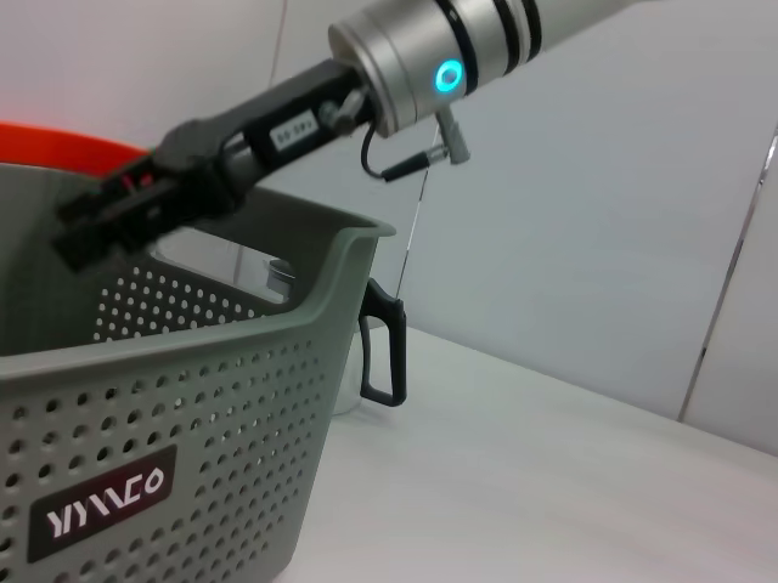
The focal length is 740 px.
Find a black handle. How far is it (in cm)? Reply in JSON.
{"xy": [379, 304], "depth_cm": 61.2}
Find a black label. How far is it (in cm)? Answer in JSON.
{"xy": [77, 513], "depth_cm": 23.3}
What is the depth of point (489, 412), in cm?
74.5
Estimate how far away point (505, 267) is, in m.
0.958
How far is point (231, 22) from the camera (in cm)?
57.7
